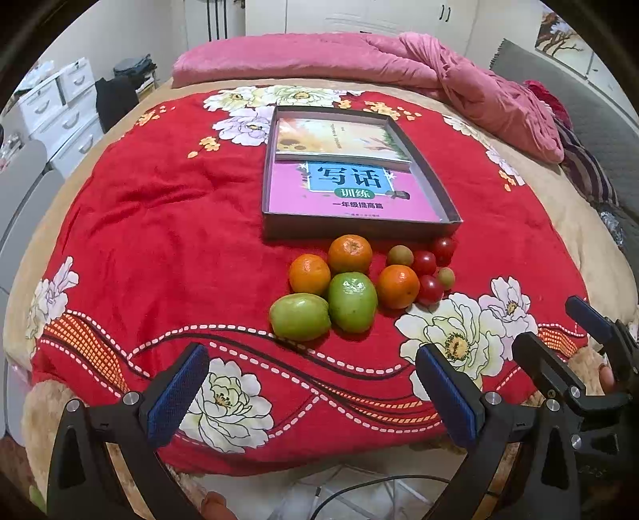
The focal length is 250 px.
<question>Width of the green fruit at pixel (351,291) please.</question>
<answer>0.041 meters</answer>
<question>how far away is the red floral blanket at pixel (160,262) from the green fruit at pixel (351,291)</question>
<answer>0.194 meters</answer>
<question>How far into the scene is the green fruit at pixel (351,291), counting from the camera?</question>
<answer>0.205 meters</answer>
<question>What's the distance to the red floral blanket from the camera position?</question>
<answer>0.221 meters</answer>
